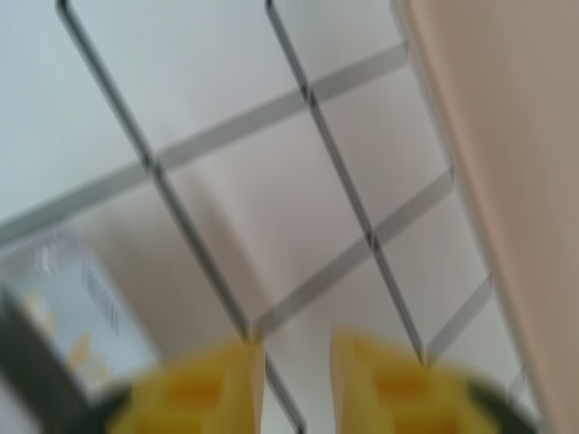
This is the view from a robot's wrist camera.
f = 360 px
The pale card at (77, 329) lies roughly six centimetres from the fingertips.
